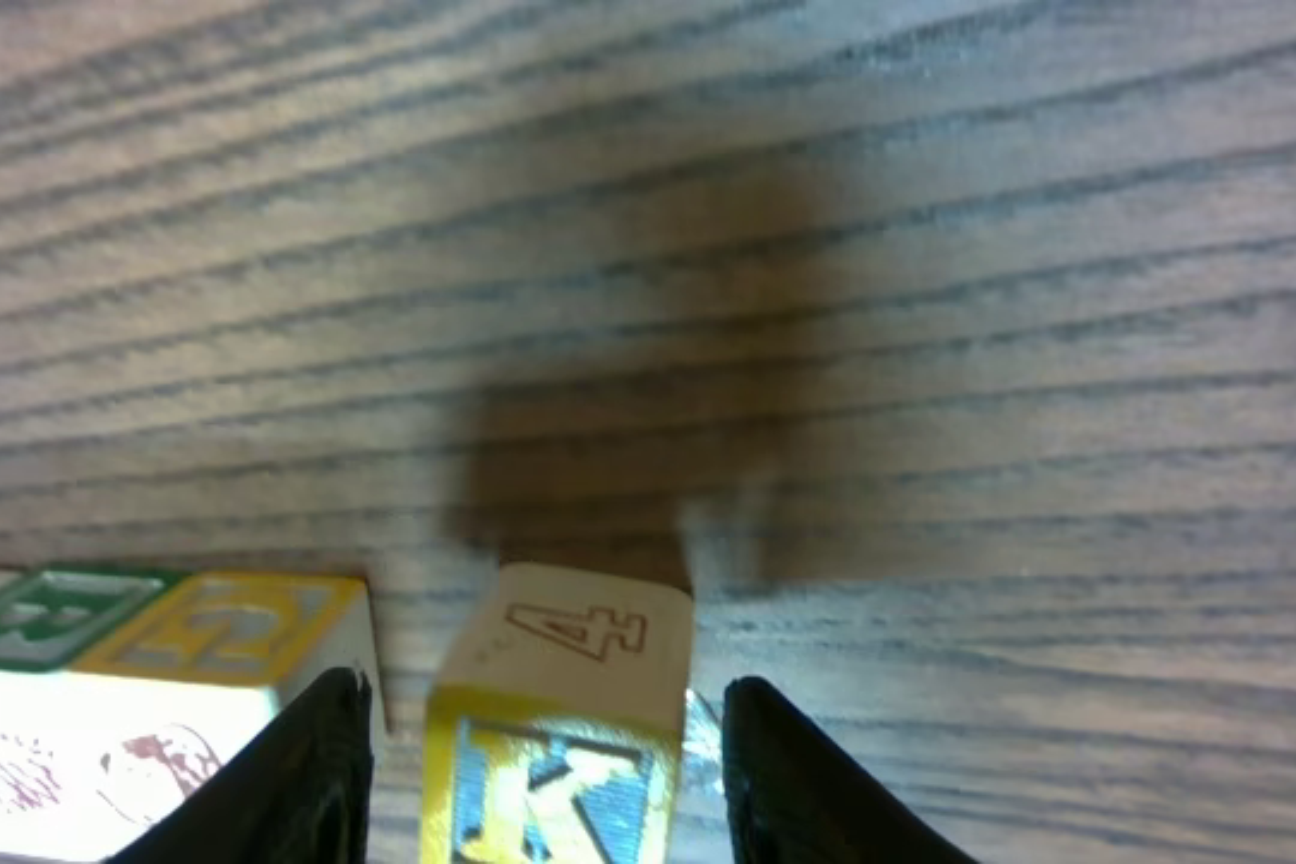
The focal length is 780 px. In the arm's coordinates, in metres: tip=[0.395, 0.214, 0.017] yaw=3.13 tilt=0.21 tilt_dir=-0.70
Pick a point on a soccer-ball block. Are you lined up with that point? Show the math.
Soccer-ball block: at (553, 757)
Going straight down, the gripper lands at: (567, 714)
Error right in the image ≈ 0.000 m
Error up in the image ≈ 0.000 m
Image right, in the arm's axes = (cos(yaw), sin(yaw)) = (cos(3.13), sin(3.13)) = (-1.000, 0.012)
Image up, in the arm's axes = (-sin(yaw), cos(yaw)) = (-0.012, -1.000)
Move = error right × image right + error up × image up = 0.000 × (-1.000, 0.012) + 0.000 × (-0.012, -1.000) = (0.000, 0.000) m
Goal = tip + move = (0.395, 0.214) + (0.000, 0.000) = (0.395, 0.214) m
Length of the move = √(0.000² + 0.000²) = 0.000 m
Lined up (within 0.02 m)? 0.000 < 0.02, so yes
